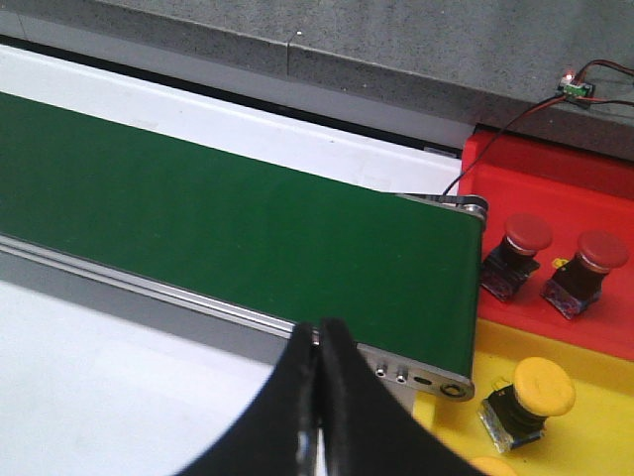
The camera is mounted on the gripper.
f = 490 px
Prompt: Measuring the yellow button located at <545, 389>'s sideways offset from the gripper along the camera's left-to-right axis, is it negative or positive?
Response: positive

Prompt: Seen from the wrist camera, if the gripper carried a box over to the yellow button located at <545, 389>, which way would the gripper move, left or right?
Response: right

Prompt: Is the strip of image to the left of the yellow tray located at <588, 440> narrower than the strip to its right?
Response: no

